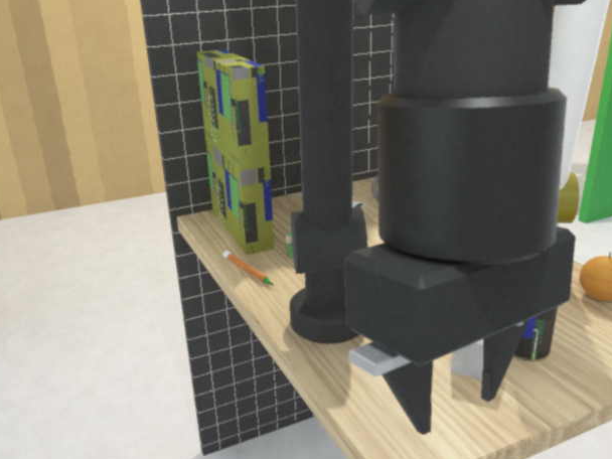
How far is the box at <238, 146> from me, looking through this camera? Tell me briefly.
91.0 cm, roughly.
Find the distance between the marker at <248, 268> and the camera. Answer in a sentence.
Its depth is about 92.2 cm.
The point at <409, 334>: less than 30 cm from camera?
yes
